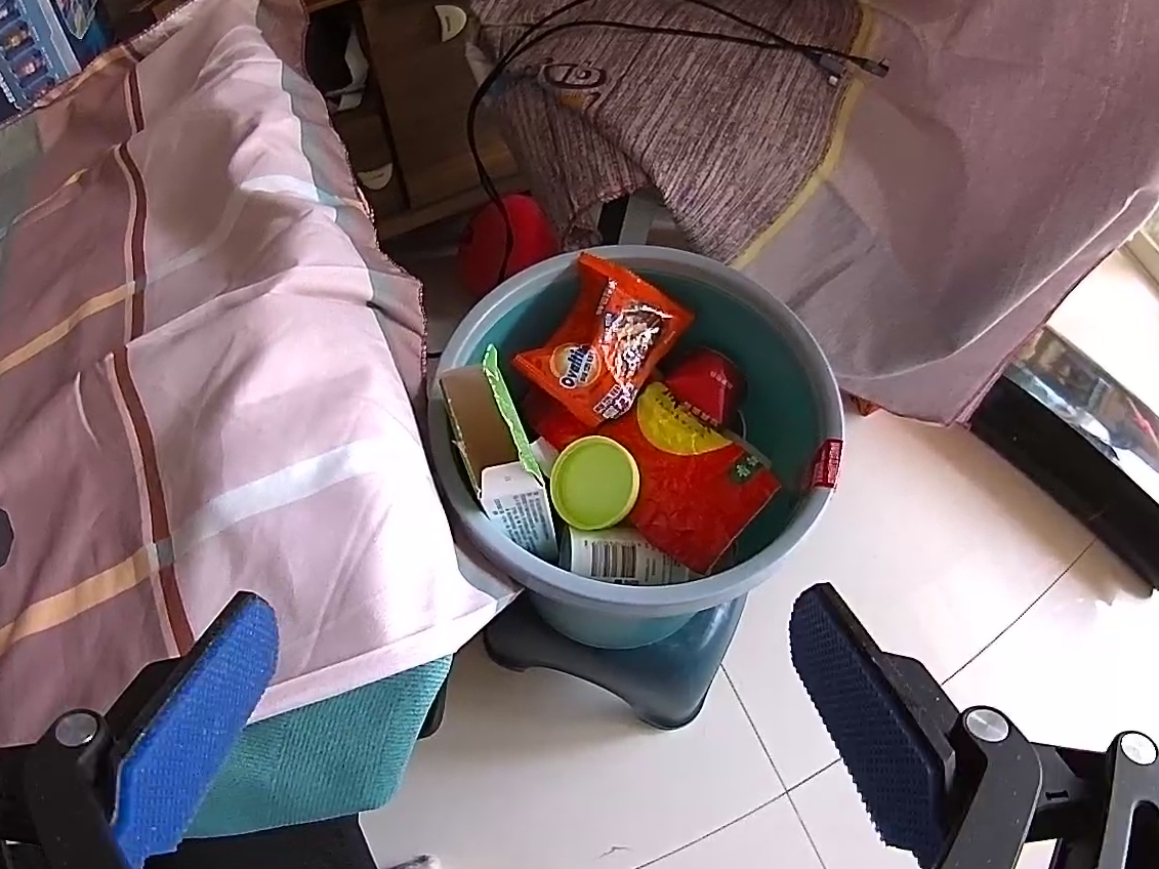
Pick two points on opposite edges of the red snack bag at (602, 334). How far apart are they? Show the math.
Real size ≈ 9.5 cm
Edge pixels: (557, 401), (641, 279)
Apparent size = √((641 − 557)² + (401 − 279)²) = 148 px
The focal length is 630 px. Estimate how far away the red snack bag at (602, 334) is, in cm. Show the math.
Distance from the camera = focal length × real size ÷ apparent size = 630 × 9.5 ÷ 148 = 40.4 cm
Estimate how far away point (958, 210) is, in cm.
44.4
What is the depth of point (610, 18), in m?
0.454
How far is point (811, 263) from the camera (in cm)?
47.8
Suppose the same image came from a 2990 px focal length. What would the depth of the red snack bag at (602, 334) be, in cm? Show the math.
Distance from the camera = focal length × real size ÷ apparent size = 2990 × 9.5 ÷ 148 = 191.9 cm
